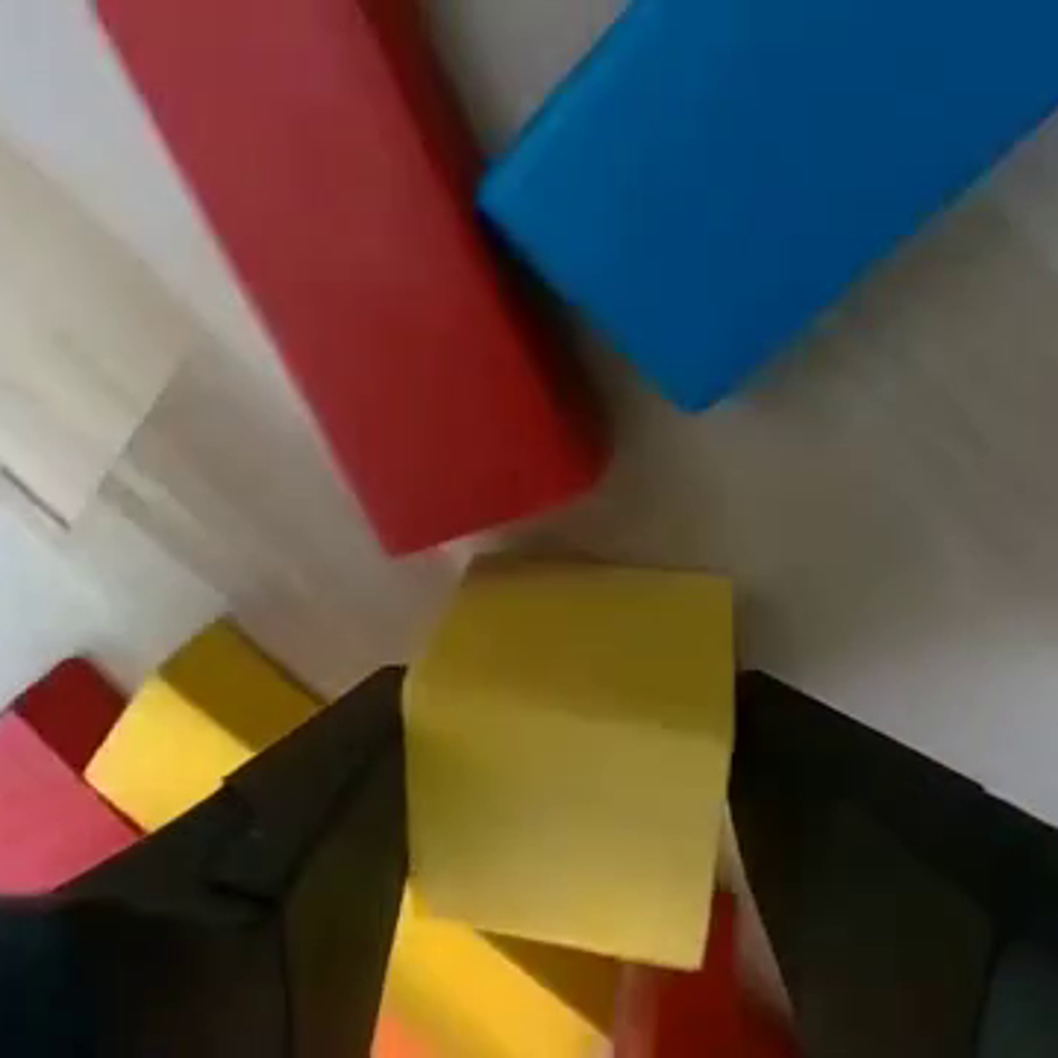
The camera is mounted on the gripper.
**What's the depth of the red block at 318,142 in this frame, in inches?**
3.4 inches.

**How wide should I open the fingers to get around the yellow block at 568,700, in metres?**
0.029 metres.

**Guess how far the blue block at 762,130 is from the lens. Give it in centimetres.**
7.6 centimetres.

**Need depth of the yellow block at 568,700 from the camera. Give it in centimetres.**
8.6 centimetres.

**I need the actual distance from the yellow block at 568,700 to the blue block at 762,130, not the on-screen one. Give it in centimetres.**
5.1 centimetres.

